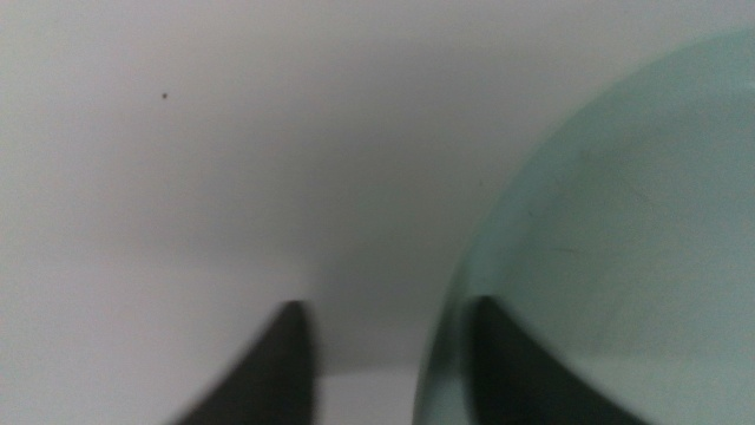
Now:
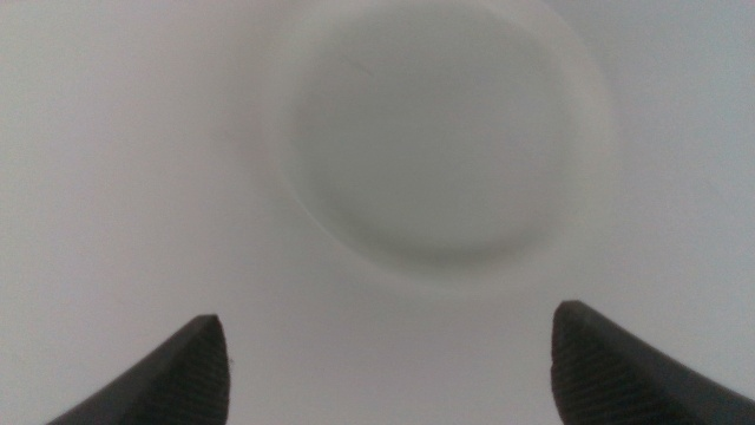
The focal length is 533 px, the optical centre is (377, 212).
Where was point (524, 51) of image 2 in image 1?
out of view
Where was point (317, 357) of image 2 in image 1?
out of view
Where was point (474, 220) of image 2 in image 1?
out of view
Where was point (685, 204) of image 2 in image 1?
out of view
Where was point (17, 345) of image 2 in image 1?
out of view
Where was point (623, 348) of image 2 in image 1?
on the gripper
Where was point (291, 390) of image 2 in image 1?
out of view
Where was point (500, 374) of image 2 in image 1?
out of view
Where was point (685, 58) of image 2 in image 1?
out of view
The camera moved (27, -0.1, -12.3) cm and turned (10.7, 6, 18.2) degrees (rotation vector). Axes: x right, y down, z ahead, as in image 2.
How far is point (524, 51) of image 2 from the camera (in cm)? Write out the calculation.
Match in image 1: out of view, so can't triangulate
Depth by eye ~ 32.9 cm
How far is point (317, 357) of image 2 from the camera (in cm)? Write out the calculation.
Match in image 1: out of view, so can't triangulate
Depth by eye ~ 26.1 cm
